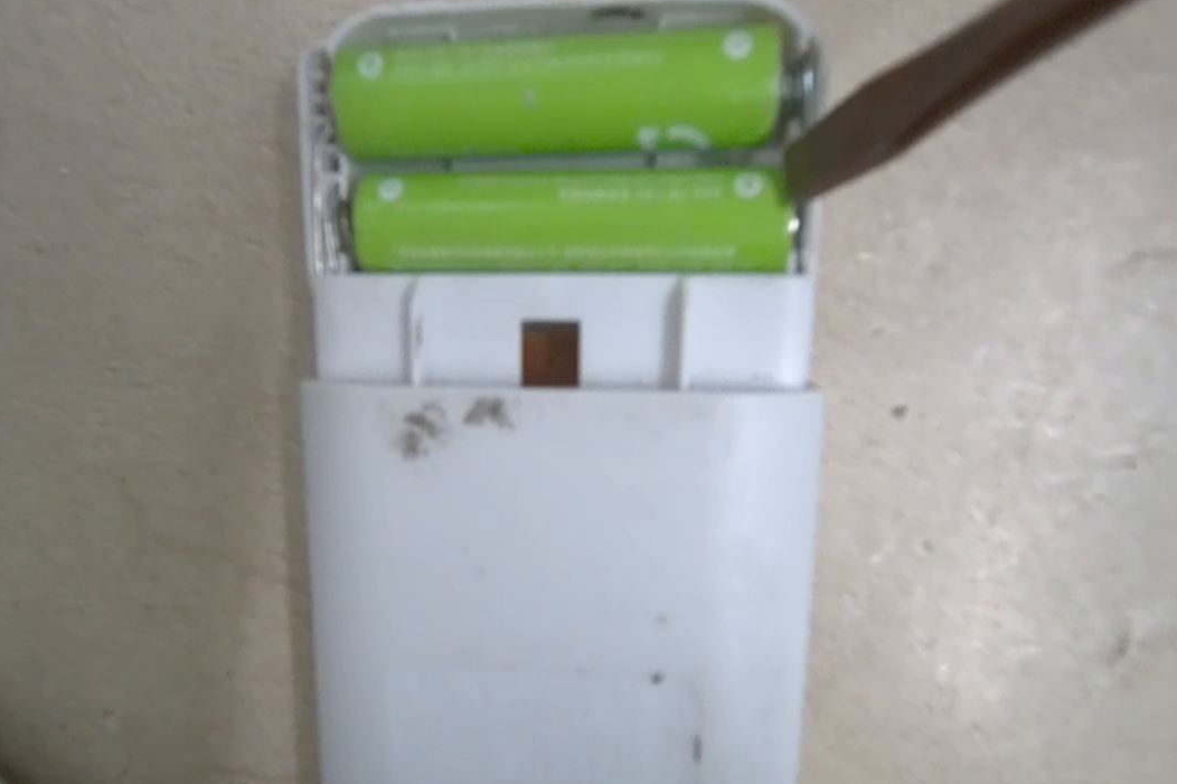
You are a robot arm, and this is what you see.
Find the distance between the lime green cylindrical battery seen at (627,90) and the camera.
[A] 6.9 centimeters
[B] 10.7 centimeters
[A] 6.9 centimeters

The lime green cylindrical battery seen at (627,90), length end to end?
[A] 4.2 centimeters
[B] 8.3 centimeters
[A] 4.2 centimeters

